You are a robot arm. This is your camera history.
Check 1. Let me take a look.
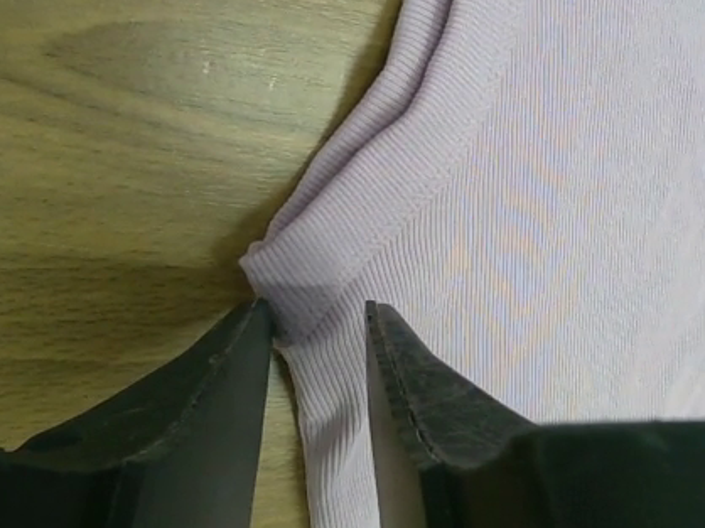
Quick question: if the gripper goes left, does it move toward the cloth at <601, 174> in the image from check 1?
No.

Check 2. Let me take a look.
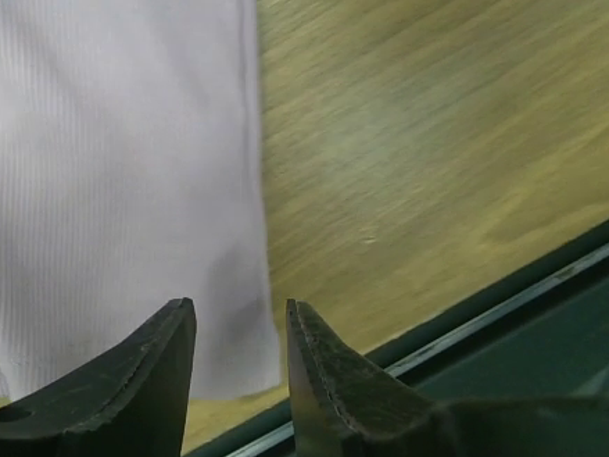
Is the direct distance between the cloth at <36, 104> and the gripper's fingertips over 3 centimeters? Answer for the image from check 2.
Yes.

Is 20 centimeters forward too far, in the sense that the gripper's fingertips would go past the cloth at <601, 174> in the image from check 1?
Yes.

